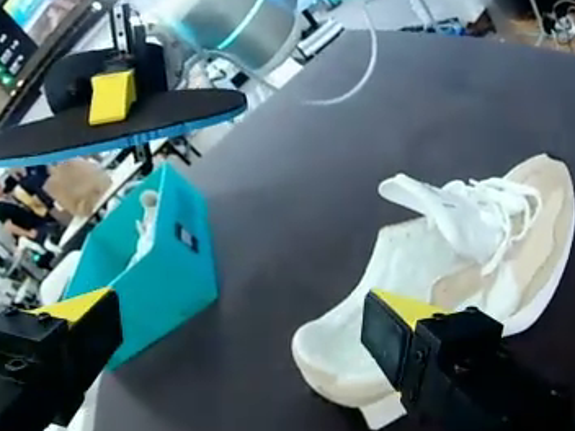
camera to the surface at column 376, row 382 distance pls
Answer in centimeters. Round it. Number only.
22

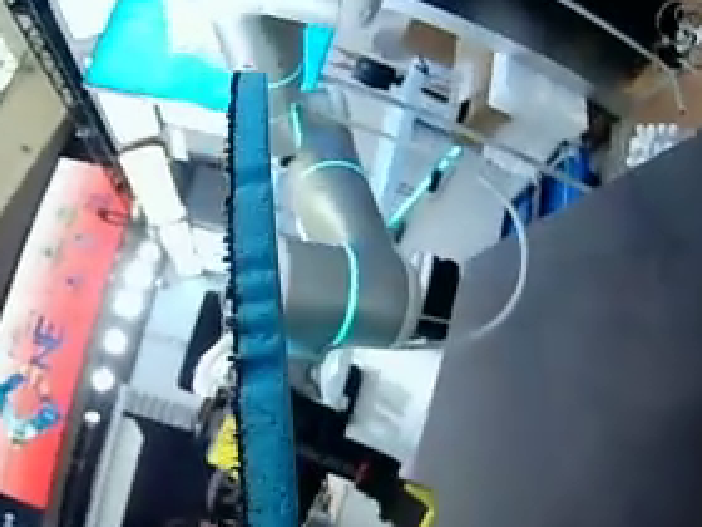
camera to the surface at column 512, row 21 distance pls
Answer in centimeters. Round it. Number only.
187

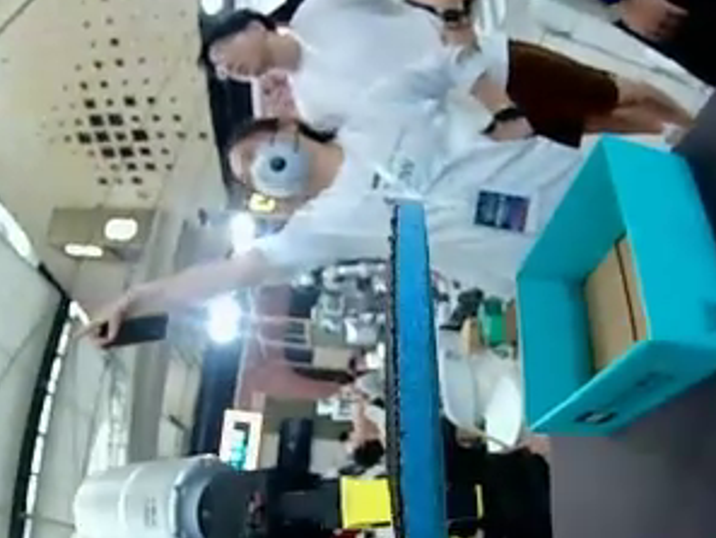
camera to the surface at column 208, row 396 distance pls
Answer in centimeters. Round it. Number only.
735

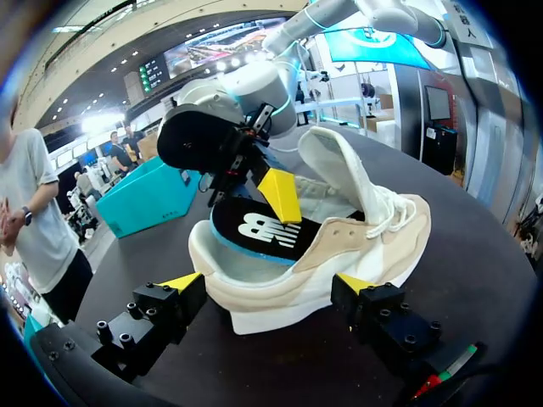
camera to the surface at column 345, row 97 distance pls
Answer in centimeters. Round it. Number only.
338

